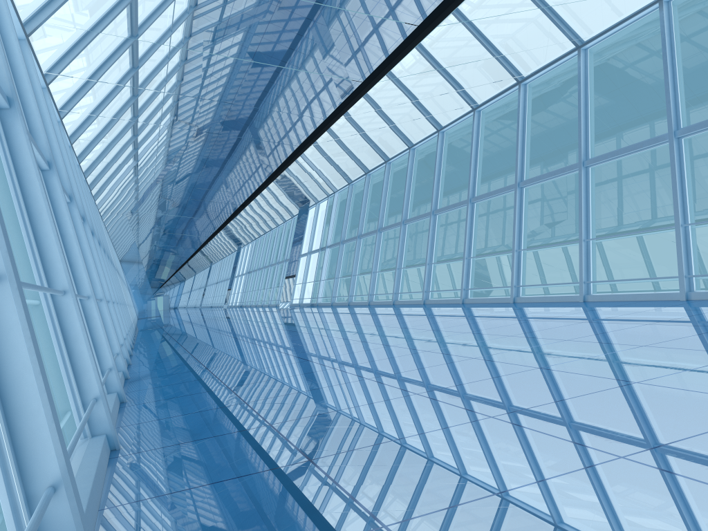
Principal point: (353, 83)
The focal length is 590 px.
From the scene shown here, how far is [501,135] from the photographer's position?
4468 cm

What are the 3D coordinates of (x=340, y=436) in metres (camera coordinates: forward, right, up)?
(3.15, -0.07, -1.90)

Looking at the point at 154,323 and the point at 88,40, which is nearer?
the point at 88,40

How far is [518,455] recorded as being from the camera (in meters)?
2.48

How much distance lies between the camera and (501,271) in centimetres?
3830

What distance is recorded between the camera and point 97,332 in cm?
541

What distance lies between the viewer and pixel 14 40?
6052mm

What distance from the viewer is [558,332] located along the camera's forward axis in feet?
20.3

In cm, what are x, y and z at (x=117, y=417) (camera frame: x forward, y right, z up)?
(458, -185, -262)

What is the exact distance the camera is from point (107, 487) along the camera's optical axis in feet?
9.11

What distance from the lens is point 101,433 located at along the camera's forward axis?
3.53 metres

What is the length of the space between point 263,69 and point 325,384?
469cm

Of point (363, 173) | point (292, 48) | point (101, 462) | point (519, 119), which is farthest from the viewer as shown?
point (363, 173)

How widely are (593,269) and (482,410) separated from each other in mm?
44532

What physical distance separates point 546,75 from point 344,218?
32004 millimetres

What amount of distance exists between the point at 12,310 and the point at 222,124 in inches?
367

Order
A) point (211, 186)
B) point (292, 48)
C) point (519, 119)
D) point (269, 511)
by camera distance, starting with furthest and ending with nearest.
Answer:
point (211, 186), point (519, 119), point (292, 48), point (269, 511)

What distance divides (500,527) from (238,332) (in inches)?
494

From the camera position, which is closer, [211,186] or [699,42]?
[211,186]

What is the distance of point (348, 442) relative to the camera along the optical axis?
9.90 ft

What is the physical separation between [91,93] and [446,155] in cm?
3395

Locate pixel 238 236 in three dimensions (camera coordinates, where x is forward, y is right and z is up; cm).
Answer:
(3315, -652, -867)

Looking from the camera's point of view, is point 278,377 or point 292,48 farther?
point 292,48
